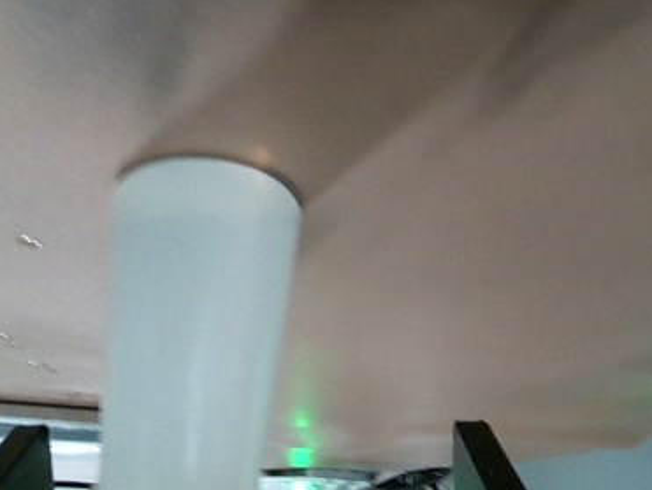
I need to know which of the point at <572, 315> and the point at <556, 266> is farther from the camera. the point at <572, 315>
If you measured straight from the point at <166, 25> to the point at <573, 443> with a ruler, what would you get (inches)? 34.8 inches
For the point at <20, 381> and the point at <18, 469>, how much farther from the camera is the first (inches)? 18.3 inches
